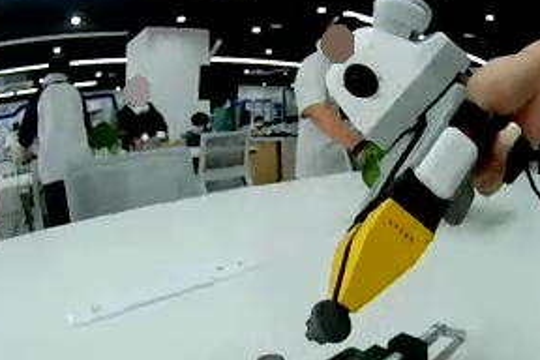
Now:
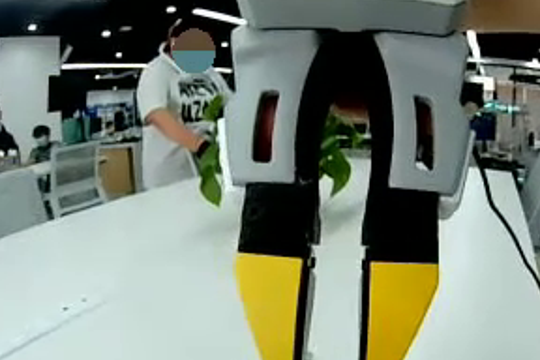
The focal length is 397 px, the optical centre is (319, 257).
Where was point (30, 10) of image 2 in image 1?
[179, 2]
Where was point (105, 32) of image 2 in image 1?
[256, 29]
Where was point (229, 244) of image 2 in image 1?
hidden
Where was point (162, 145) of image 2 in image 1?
[318, 139]
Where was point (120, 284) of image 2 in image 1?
[277, 254]
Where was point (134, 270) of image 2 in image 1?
[290, 244]
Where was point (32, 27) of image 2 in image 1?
[181, 18]
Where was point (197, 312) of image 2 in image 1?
hidden
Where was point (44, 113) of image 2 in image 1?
[194, 100]
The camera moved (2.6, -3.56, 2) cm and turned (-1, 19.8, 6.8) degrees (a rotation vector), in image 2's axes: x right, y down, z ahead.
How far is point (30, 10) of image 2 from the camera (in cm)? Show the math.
In image 1: (179, 2)
Lens distortion: too large to triangulate
Estimated depth ≈ 331.2 cm
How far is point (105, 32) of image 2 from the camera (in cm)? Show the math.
In image 1: (256, 29)
Lens distortion: too large to triangulate
Estimated depth ≈ 467.0 cm
